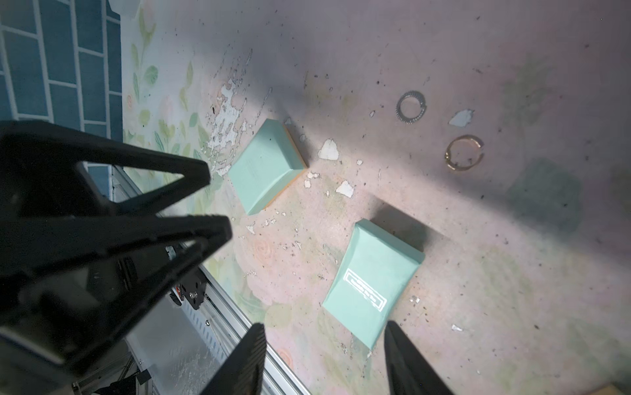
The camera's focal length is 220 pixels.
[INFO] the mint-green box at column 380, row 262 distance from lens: 15.7 centimetres
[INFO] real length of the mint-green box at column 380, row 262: 8.1 centimetres
